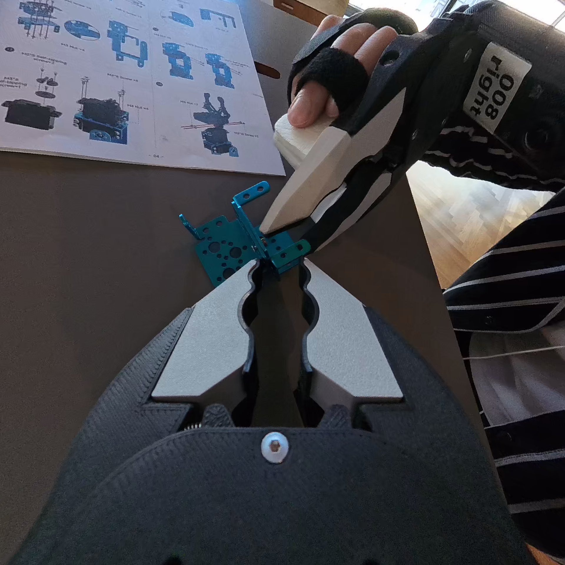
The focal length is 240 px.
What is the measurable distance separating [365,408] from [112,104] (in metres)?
0.26

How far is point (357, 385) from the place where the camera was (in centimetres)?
6.6

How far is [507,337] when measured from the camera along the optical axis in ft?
0.90

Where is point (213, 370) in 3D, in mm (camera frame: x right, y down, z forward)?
(-21, 26, 71)

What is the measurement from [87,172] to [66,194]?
0.02 metres

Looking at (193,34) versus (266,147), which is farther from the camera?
(193,34)

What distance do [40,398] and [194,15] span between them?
388mm

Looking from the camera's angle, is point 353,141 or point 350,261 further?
point 350,261

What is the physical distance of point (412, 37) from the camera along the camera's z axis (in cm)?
11.2

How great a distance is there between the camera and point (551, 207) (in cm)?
25.5

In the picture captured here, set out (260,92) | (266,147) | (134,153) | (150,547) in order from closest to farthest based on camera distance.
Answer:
1. (150,547)
2. (134,153)
3. (266,147)
4. (260,92)

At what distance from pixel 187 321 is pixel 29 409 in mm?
90

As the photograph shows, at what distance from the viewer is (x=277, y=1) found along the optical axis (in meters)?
1.91

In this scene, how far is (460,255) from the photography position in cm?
199.6

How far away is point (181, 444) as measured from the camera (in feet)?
0.17

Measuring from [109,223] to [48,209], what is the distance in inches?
1.26

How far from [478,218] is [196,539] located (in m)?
3.07

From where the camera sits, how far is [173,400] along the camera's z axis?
6.4 cm

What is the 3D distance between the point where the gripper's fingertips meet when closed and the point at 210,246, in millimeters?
50

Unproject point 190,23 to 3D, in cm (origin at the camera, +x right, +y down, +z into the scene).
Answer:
(-10.0, -28.3, 25.9)

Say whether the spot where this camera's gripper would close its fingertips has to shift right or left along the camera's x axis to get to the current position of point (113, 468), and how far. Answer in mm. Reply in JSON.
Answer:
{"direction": "left", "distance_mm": 35}

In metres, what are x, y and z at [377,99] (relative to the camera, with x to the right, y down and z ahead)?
(0.045, -0.086, 0.112)

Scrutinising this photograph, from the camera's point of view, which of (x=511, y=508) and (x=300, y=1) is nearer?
(x=511, y=508)

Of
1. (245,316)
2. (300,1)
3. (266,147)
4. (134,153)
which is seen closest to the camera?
(245,316)

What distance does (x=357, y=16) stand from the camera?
143 millimetres

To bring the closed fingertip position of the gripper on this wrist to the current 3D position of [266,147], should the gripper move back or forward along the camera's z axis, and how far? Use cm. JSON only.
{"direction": "forward", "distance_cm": 6.8}

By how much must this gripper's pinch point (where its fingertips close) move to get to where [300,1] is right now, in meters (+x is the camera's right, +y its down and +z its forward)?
(0.148, -2.242, 1.753)
